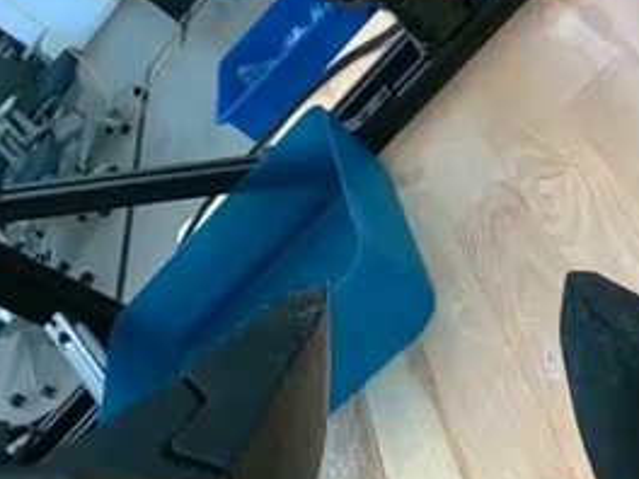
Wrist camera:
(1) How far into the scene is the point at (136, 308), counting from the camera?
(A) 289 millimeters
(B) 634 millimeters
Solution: (B)
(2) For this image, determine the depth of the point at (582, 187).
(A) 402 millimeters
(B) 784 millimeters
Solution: (A)
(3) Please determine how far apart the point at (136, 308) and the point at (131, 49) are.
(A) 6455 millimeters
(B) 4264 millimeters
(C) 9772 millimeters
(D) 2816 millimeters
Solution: (B)
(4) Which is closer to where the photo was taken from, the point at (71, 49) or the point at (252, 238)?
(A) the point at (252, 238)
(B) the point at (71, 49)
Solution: (A)
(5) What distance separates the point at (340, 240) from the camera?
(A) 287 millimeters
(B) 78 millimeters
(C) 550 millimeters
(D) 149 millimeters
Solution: (C)
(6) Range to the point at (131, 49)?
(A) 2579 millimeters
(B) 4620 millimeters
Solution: (B)
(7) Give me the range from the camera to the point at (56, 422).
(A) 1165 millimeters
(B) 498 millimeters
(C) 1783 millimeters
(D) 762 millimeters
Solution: (D)
